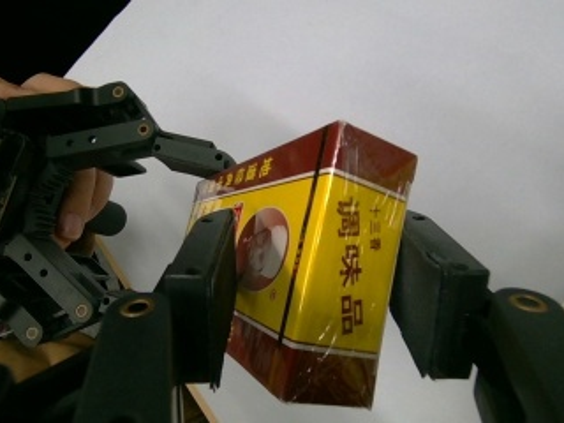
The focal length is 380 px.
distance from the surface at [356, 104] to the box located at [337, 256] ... 0.243 meters
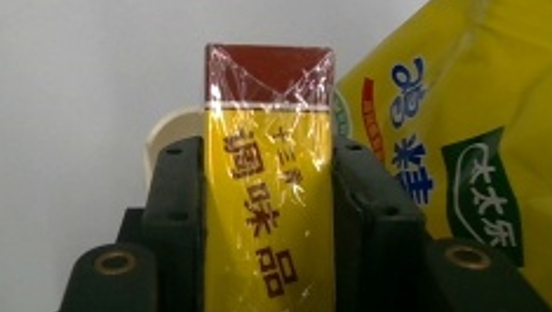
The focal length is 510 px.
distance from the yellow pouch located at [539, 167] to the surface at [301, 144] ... 0.054 meters
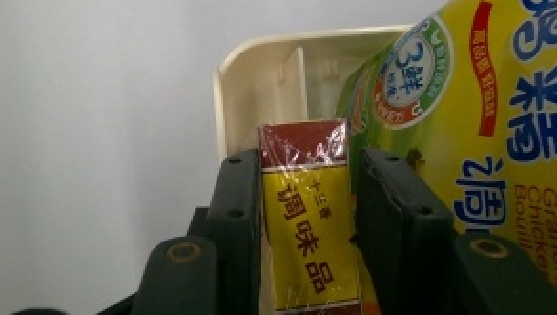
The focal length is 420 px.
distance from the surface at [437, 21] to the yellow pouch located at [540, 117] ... 0.055 meters
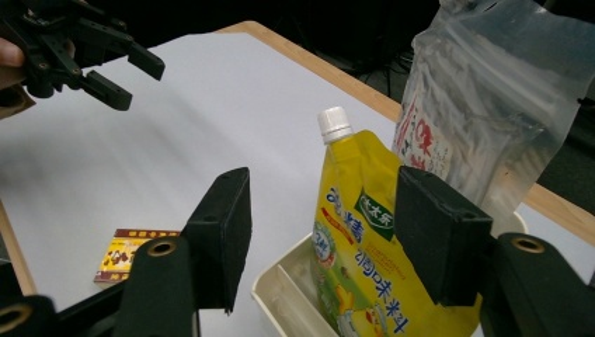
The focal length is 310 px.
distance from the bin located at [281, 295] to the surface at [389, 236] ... 0.168 meters
